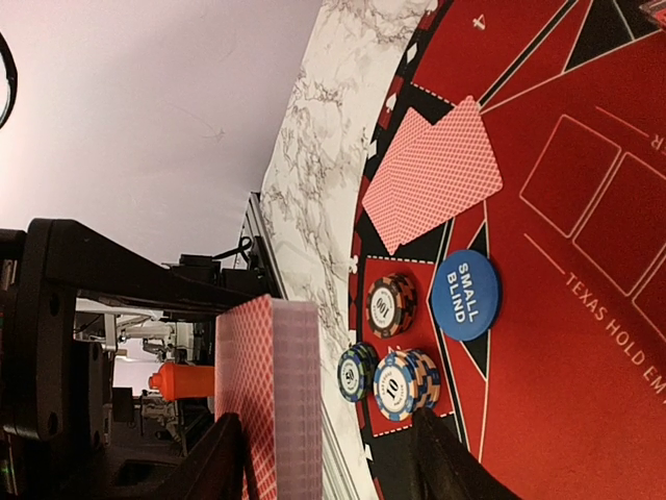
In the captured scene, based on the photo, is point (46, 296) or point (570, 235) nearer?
point (46, 296)

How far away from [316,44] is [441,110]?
298 mm

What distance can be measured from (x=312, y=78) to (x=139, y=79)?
0.28 meters

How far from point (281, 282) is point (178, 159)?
1.012 feet

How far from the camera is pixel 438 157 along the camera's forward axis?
0.21m

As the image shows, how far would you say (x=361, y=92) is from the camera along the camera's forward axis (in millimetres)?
309

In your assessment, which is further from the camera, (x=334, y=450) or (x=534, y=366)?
(x=334, y=450)

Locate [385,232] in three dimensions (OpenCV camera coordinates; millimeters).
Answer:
(44, -11, 256)

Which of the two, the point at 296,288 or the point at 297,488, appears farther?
the point at 296,288

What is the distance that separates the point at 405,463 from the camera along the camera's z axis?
206 millimetres

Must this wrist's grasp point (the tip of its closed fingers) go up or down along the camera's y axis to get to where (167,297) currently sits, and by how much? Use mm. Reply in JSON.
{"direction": "up", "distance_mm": 36}

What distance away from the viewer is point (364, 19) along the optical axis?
1.028 ft

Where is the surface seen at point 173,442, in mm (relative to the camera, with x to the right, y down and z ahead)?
(-1458, 1878, 2914)

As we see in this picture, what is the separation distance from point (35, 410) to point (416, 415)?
0.11 metres

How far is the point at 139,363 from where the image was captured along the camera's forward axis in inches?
137.12

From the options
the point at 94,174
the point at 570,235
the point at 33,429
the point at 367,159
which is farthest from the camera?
the point at 94,174

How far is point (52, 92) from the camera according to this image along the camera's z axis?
0.43m

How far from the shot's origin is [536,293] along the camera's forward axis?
0.467 ft

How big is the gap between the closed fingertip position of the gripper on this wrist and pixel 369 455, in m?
0.19

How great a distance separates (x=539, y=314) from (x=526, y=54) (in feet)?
0.43

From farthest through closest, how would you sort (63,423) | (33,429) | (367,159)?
(367,159)
(63,423)
(33,429)

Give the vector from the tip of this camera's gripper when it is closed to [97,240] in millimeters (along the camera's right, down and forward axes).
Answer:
(-72, -54, 4)

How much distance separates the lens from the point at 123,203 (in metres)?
0.60

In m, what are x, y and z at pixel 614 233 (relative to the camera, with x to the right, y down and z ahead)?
(0.114, -0.005, 0.109)

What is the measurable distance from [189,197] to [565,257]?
629 mm

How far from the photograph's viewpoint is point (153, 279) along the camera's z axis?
106mm

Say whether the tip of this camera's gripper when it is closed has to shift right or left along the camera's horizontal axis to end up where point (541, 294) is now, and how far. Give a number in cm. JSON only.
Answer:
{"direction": "right", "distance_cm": 9.6}
